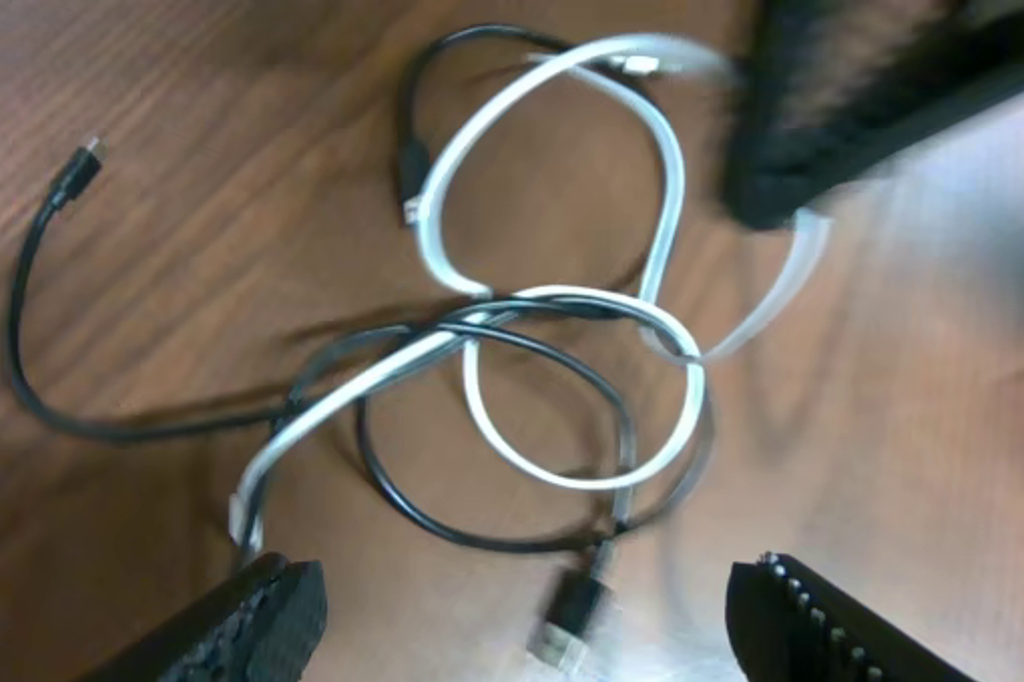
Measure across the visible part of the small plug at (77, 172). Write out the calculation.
Actual size ≈ 3.3 cm
Edge pixels: (52, 205), (101, 142)
Size in the image = √((101 − 52)² + (205 − 142)²) = 80 px
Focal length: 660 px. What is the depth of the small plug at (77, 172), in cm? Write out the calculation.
Distance from the camera = focal length × actual size / size in the image = 660 × 3.3 / 80 = 27.2 cm
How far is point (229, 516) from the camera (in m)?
0.225
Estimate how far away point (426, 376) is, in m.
0.260
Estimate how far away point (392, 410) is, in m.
0.252
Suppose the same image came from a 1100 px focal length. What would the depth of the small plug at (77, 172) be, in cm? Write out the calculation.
Distance from the camera = focal length × actual size / size in the image = 1100 × 3.3 / 80 = 45.4 cm
